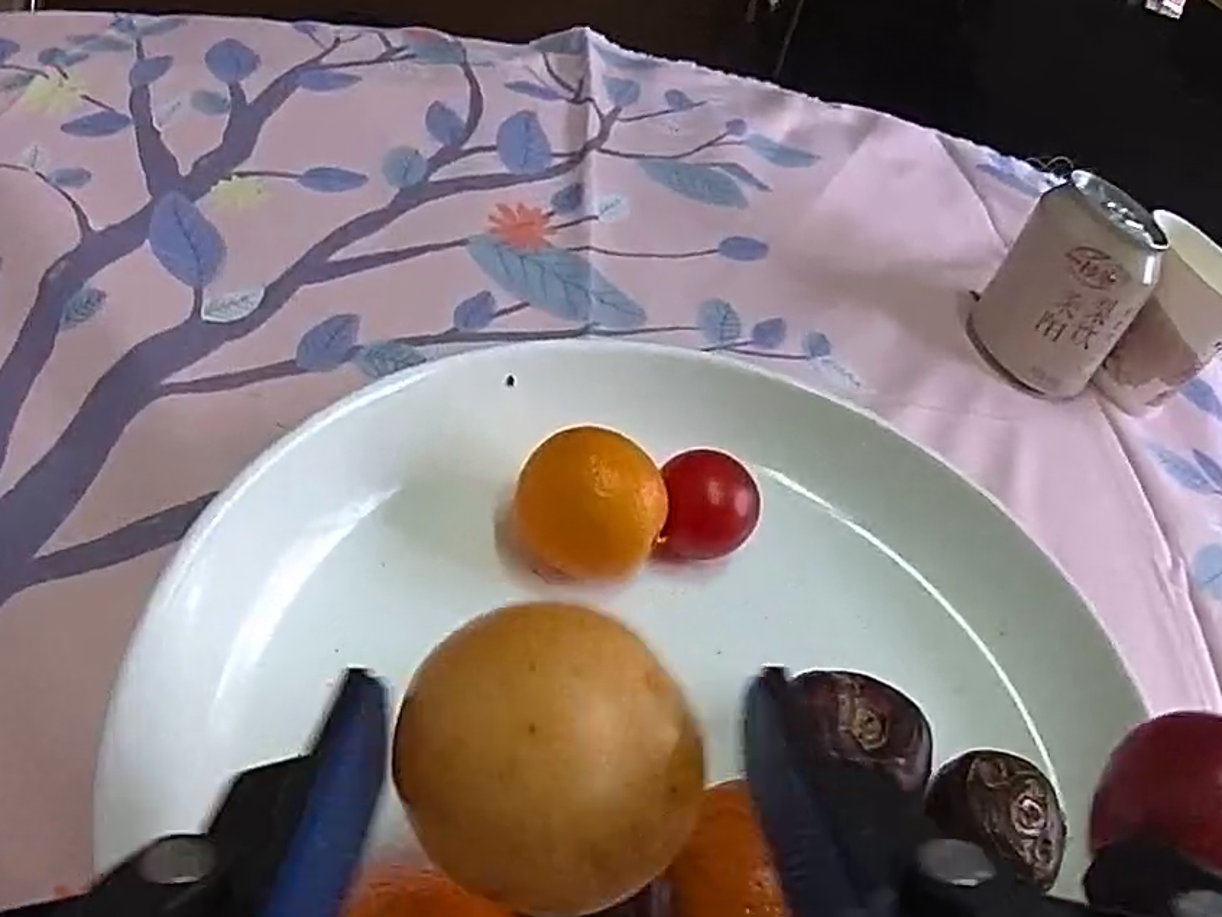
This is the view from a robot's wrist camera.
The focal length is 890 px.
### How broad is the pale round fruit at (547, 749) (millimeters)?
Around 39 millimetres, I'd say.

### Based on this photo, what's the distance between the pale round fruit at (547, 749) and the white plate at (346, 547) (millimeters)?
About 112 millimetres.

